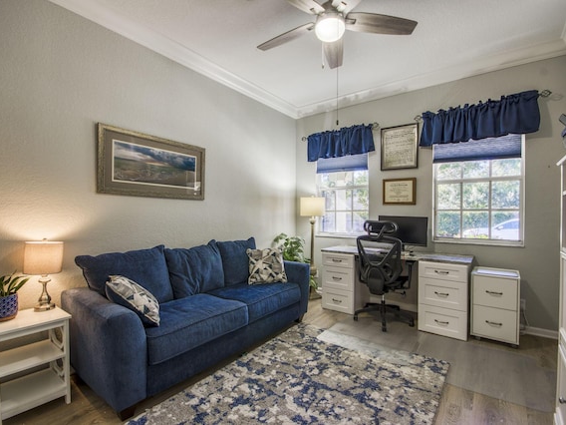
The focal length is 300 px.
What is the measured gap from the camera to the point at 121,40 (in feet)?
8.52

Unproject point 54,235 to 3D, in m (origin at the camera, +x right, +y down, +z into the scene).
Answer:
(-1.72, 0.18, 2.21)

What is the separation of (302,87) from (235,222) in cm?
198

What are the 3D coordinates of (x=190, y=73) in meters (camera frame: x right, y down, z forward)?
(-0.99, -1.49, 3.17)

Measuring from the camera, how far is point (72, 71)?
230 cm

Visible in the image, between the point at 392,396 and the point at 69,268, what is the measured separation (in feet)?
8.30

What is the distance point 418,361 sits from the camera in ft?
7.98

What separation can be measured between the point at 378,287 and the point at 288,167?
2314 mm

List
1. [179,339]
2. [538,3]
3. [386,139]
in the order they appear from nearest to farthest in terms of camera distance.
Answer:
[179,339]
[538,3]
[386,139]

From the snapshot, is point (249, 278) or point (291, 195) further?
point (291, 195)

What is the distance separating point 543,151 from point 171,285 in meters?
3.79

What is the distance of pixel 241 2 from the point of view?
7.53ft

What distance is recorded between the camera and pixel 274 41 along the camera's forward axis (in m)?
2.33

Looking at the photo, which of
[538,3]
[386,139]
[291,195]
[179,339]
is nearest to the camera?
[179,339]

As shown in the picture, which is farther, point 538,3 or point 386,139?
point 386,139

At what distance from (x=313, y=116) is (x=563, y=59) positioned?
283cm

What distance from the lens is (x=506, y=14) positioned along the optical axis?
244 centimetres

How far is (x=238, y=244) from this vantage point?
3.36 metres

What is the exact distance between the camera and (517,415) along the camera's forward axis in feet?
5.91

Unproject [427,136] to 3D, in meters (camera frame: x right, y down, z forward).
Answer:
(1.71, -0.90, 3.51)

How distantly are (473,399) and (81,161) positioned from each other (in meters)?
3.35

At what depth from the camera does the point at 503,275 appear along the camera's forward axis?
273 cm

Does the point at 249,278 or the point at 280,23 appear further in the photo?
the point at 249,278
